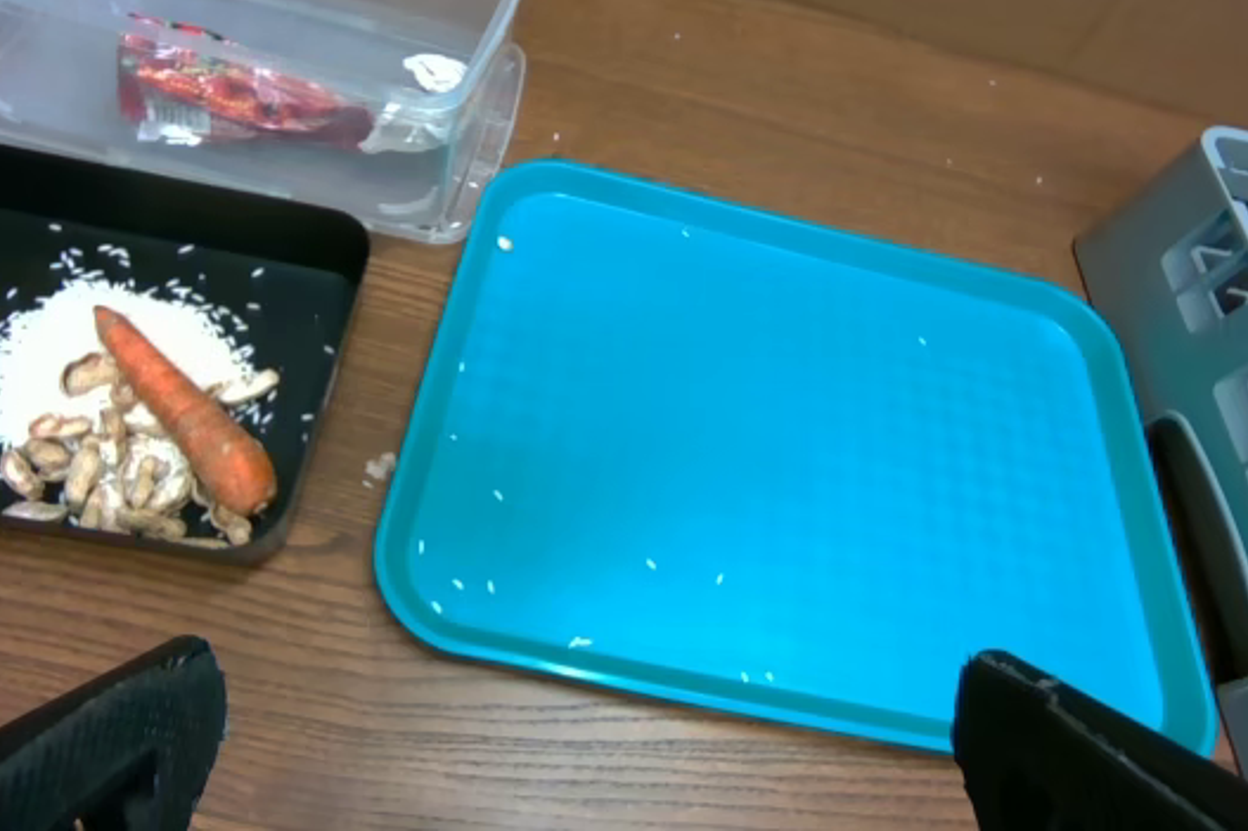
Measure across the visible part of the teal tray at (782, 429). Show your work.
Actual span ≈ 41.3 cm
Edges: (420, 390), (1171, 549)
Span in pixels = √((1171 − 420)² + (549 − 390)²) = 768 px
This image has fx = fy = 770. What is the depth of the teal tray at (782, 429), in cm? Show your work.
Distance from the camera = focal length × actual span ÷ span in pixels = 770 × 41.3 ÷ 768 = 41.4 cm
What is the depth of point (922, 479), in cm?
42.4
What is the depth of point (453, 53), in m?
0.517
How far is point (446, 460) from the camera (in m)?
0.377
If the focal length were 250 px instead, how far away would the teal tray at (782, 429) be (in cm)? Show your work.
Distance from the camera = focal length × actual span ÷ span in pixels = 250 × 41.3 ÷ 768 = 13.4 cm
